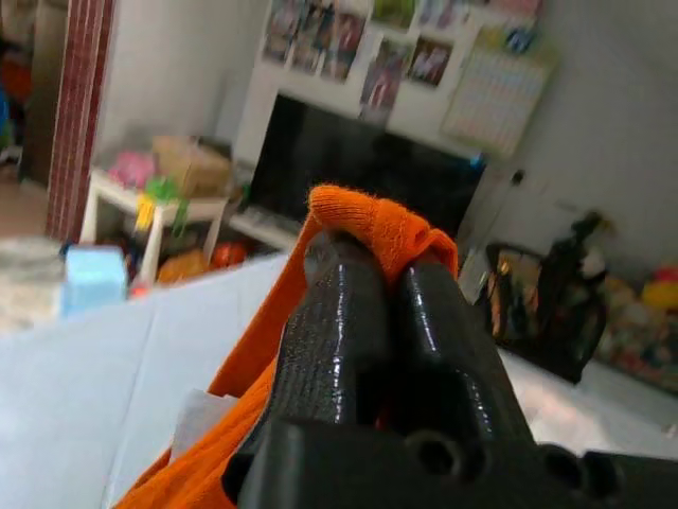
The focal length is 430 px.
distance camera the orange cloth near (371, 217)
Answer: 8.0 cm
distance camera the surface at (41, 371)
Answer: 37.3 cm
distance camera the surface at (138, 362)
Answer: 42.5 cm
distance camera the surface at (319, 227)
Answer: 8.9 cm
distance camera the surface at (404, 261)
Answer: 7.8 cm
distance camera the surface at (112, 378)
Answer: 39.3 cm
